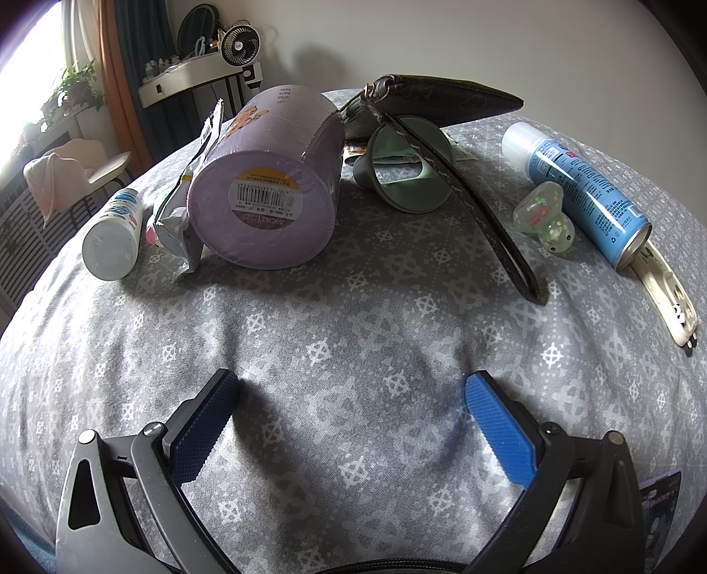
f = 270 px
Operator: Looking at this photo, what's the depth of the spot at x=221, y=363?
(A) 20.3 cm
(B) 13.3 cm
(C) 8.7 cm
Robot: B
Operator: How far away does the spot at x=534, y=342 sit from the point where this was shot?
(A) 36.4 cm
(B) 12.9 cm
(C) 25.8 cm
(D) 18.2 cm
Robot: B
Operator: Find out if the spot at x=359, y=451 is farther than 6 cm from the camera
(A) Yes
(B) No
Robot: A
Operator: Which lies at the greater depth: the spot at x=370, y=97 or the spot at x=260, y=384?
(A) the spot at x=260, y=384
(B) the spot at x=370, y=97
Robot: B
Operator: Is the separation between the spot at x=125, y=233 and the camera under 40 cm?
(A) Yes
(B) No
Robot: A
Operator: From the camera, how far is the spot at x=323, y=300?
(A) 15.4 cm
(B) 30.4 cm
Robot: A
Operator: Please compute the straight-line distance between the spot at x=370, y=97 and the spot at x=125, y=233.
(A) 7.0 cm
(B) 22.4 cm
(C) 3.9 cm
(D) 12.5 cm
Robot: B
